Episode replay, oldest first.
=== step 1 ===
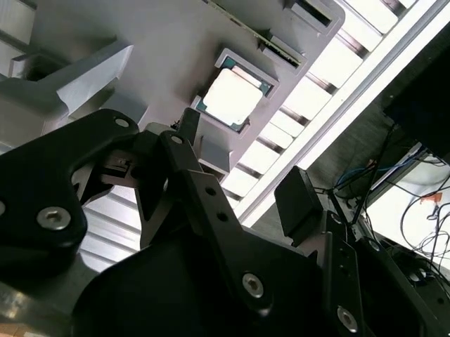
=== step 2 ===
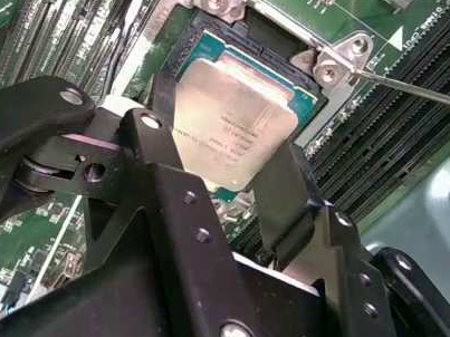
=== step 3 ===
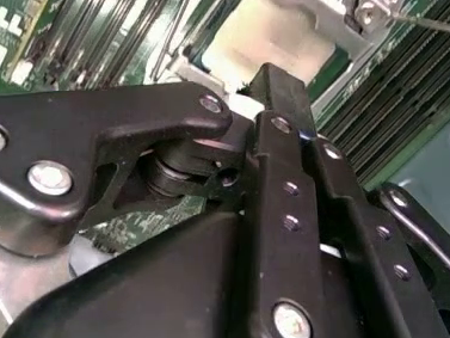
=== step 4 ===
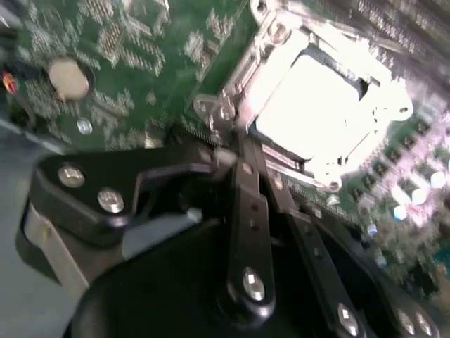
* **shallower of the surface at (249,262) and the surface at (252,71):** The surface at (249,262)
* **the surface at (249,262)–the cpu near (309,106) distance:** 100 mm
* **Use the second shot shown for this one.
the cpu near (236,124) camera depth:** 149 mm
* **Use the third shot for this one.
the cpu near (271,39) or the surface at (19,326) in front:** The surface at (19,326)
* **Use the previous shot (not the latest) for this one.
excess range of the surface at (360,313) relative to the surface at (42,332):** 27 mm
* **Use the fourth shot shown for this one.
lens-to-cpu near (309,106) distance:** 143 mm
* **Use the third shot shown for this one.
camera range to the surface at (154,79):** 198 mm
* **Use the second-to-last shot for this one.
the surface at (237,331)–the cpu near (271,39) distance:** 139 mm
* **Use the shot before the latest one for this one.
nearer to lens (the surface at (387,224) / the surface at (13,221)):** The surface at (13,221)
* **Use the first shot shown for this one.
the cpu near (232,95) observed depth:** 245 mm
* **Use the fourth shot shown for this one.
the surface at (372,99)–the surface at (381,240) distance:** 107 mm
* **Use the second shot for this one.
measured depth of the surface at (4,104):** 87 mm
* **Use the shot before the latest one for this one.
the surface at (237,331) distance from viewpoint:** 64 mm
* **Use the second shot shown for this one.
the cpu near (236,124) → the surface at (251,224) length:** 64 mm
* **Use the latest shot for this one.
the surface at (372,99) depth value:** 142 mm
